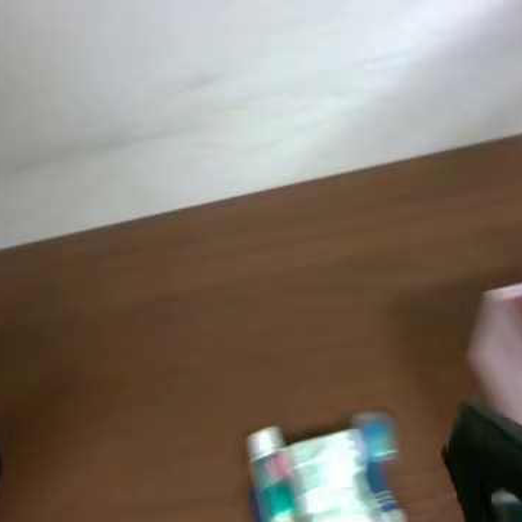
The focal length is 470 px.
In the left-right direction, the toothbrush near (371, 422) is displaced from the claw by 12.4cm right.
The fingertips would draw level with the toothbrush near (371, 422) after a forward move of 22.6cm.
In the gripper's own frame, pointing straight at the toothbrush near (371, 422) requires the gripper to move down.
